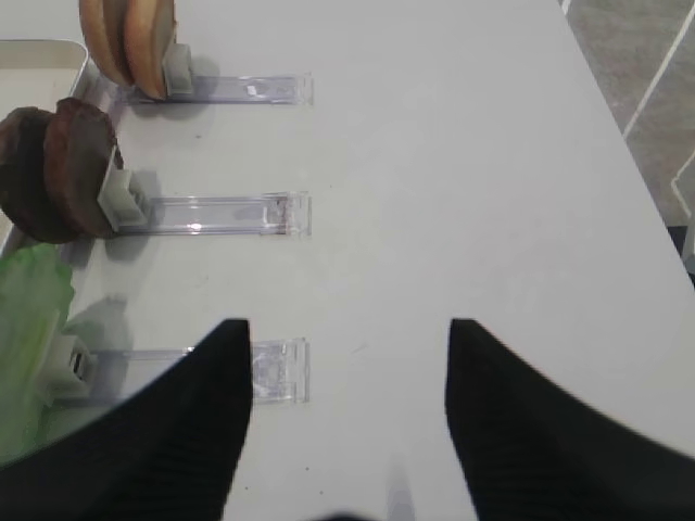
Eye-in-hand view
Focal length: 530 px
From the viewpoint of this shot, is the meat patties at column 60, row 167 under 350 millimeters away? (Y/N)
Answer: Y
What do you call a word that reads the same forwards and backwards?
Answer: A word that reads the same in both directions is called a palindrome.
What's the depth to the spot at column 201, row 73? Tell me briefly.
Answer: 443 millimeters.
Camera distance of the spot at column 344, row 342? Answer in a sentence.
Answer: It's roughly 311 millimeters from the lens.
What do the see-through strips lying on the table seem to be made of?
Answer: Clear plastic
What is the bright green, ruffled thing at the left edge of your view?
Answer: A lettuce leaf, possibly a toy one
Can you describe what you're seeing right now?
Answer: I see a white table with burger pieces along its left side, including tan bun-like slices, brown patties and a green leaf, next to clear strips with white blocks, and my dark gripper fingers are in the foreground.
